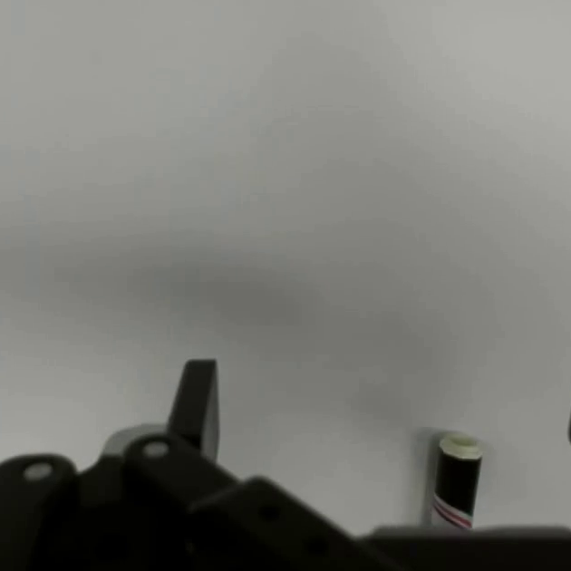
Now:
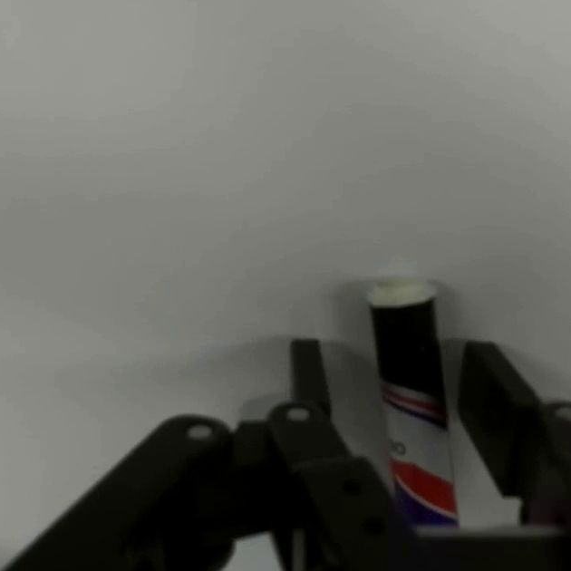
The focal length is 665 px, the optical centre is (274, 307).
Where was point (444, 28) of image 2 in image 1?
[529, 290]
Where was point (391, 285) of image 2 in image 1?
[459, 442]
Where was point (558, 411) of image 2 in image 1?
on the gripper
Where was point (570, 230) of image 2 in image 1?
out of view
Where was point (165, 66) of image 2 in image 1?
[352, 271]
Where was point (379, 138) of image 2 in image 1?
[472, 344]
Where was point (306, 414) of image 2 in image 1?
on the gripper
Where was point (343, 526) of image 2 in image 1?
on the gripper
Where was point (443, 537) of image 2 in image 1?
on the gripper
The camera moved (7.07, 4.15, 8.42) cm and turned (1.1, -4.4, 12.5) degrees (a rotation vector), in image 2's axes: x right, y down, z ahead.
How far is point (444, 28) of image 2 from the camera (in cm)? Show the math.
Same point in image 1: (529, 290)
Lens distortion: small
Without the rotation = (529, 290) rotated by (-1.1, 4.4, -12.5) degrees = (580, 240)
Disparity in y = 240 - 28 = 212 px
Pixels from centre = 240 - 307 = -67 px
Depth = (focal length × move down - pixels from centre × move ahead) / disparity = (665 × 4.15 - (-67) × 8.42) / 212 = (2759.75 - (-564.14)) / 212 = 3323.89 / 212 = 15.7 cm
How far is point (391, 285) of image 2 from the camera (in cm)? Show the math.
Same point in image 1: (459, 442)
Lens distortion: small
Without the rotation = (459, 442) rotated by (-1.1, 4.4, -12.5) degrees = (543, 409)
Disparity in x = 543 - 391 = 152 px
Pixels from centre = 543 - 274 = 269 px
Depth = (focal length × move right - pixels from centre × move ahead) / disparity = (665 × 7.07 - 269 × 8.42) / 152 = (4701.55 - 2264.98) / 152 = 2436.57 / 152 = 16.0 cm
